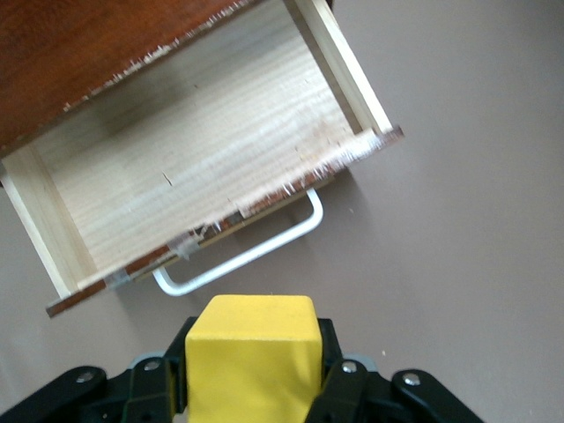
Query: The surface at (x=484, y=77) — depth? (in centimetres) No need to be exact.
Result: 43 cm
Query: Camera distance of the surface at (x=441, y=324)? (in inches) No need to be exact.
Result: 17 in
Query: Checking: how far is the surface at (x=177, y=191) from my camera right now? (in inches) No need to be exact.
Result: 13 in
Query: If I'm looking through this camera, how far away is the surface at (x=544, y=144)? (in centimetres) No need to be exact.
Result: 43 cm
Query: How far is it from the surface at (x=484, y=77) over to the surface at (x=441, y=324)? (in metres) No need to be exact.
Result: 0.32 m
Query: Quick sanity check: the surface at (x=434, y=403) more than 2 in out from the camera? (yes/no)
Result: yes
